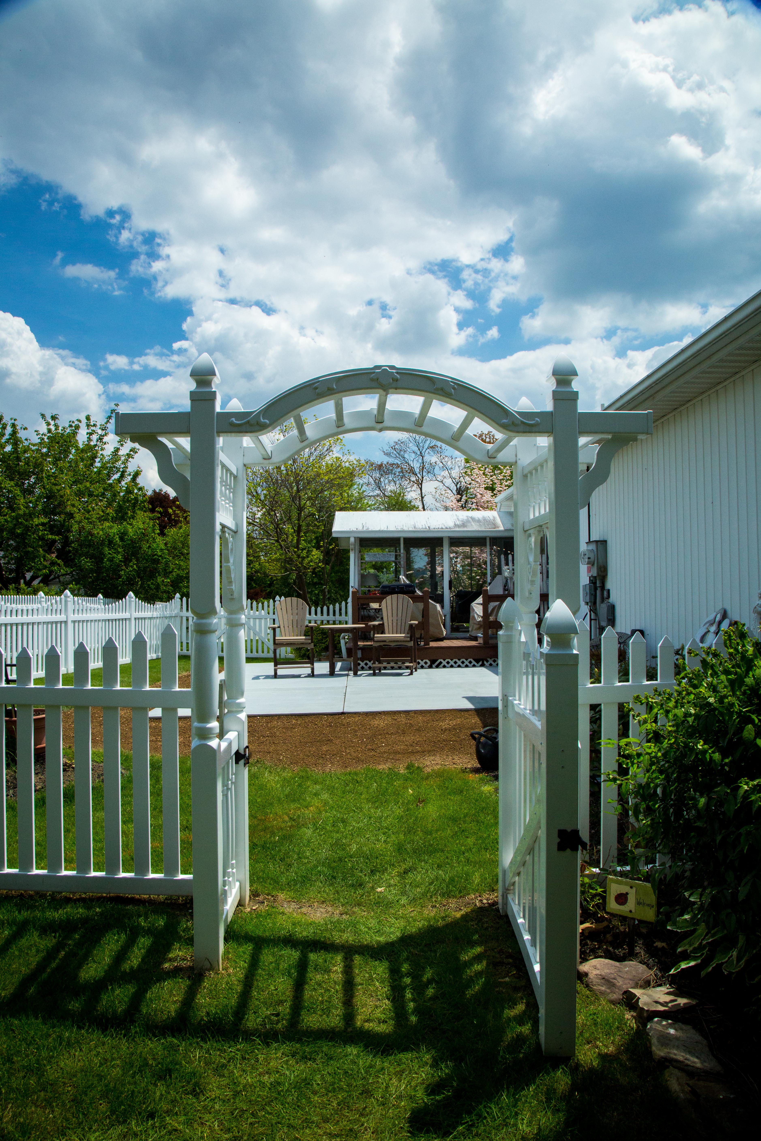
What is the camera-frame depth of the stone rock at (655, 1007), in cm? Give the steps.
Edge pixels: (628, 1004), (697, 1000)
Actual size parallel to the image plane: about 23.1 cm
Apparent size = sqrt((697 - 628)^2 + (1004 - 1000)^2) = 69 px
Focal length: about 620 px
Depth = focal length * actual size / apparent size = 620 * 23.1 / 69 = 207.6 cm
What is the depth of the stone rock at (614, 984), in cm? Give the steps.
Edge pixels: (577, 975), (651, 981)
Actual size parallel to the image plane: about 27.4 cm
Apparent size = sqrt((651 - 577)^2 + (981 - 975)^2) = 74 px
Depth = focal length * actual size / apparent size = 620 * 27.4 / 74 = 229.6 cm
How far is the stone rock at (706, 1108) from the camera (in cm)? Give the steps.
Edge pixels: (665, 1069), (750, 1130)
Actual size parallel to the image plane: about 27.7 cm
Apparent size = sqrt((750 - 665)^2 + (1130 - 1069)^2) = 105 px
Depth = focal length * actual size / apparent size = 620 * 27.7 / 105 = 163.6 cm
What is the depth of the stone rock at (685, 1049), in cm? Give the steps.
Edge pixels: (649, 1039), (722, 1067)
Actual size parallel to the image plane: about 23.0 cm
Apparent size = sqrt((722 - 649)^2 + (1067 - 1039)^2) = 78 px
Depth = focal length * actual size / apparent size = 620 * 23.0 / 78 = 182.8 cm
